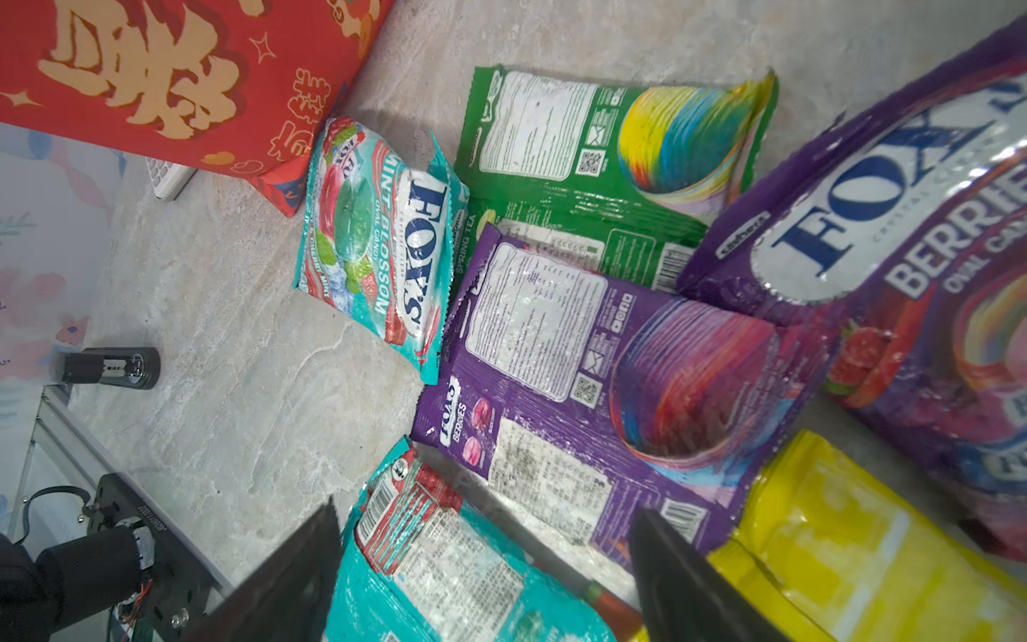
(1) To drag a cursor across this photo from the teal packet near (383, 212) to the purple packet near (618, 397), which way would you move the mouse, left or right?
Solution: right
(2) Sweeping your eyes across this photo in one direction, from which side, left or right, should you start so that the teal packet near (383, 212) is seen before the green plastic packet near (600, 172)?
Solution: left
